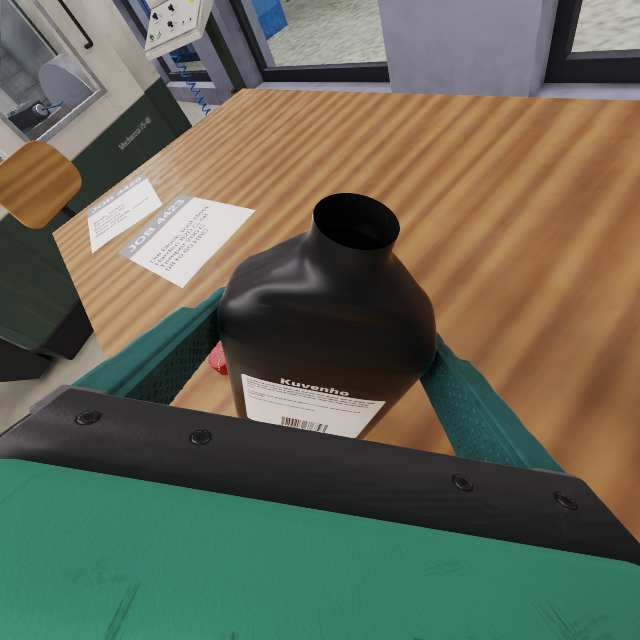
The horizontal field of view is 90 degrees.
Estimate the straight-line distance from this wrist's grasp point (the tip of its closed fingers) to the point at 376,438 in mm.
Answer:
165

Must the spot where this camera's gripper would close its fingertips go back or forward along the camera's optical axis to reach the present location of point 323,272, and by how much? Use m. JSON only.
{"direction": "back", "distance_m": 0.083}

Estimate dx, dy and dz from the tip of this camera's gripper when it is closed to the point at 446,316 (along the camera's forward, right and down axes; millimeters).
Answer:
(153, 140, -6)

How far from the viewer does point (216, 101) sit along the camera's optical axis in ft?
13.16

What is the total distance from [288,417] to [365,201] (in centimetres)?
15.9

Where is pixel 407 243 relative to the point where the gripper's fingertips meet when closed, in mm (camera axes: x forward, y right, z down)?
(236, 119, -109)

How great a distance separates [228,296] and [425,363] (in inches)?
4.02

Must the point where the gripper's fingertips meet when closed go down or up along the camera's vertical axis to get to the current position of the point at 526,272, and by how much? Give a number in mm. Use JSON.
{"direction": "up", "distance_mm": 56}

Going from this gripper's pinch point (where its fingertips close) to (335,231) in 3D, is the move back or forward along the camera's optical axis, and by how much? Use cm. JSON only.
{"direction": "back", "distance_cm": 5.2}

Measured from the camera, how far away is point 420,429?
30.5cm

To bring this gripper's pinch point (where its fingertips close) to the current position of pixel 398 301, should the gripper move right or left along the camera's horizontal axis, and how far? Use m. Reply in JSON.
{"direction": "right", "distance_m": 0.030}

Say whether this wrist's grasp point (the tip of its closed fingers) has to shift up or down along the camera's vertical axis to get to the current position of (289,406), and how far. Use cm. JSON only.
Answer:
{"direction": "down", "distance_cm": 5.5}

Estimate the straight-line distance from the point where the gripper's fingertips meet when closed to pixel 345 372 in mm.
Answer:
53

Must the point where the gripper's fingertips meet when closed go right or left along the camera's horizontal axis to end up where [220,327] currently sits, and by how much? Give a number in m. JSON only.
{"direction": "left", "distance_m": 0.053}

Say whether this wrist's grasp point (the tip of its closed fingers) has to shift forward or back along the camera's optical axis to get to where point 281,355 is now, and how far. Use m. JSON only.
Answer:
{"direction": "back", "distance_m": 0.050}

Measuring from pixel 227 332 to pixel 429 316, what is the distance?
0.10 m

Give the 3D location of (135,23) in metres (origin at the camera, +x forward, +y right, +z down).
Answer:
(4.352, -2.523, -4.055)

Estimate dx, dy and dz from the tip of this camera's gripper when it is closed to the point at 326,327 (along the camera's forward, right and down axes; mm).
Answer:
(-64, 0, 1)

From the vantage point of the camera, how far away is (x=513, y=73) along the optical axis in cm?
156.7

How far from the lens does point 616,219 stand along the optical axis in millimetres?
356
